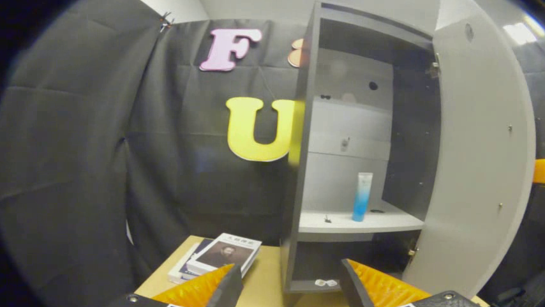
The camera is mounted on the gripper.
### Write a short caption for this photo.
A gripper's view of an open grey cabinet beside a stack of books and a dark backdrop decorated with large letters.

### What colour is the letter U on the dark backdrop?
The letter U is yellow.

### Distance from camera: which is greater, pixel (x=406, y=84) or pixel (x=350, y=21)?
Pixel (x=406, y=84)

### Please report how much more distance separates the camera from pixel (x=191, y=120) than from the slim tube located at (x=361, y=196). Give it in inches. Say it as you would aloud.
Seventeen inches

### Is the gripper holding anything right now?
No, the gripper's fingers are open with nothing between them.

### Say the depth of pixel (x=237, y=124). Give it in inches. Say it as you would aloud.
Thirty-five inches

### Pixel (x=220, y=50) is how far from the camera? Give it in inches. Say it as you would aloud.
Thirty-seven inches

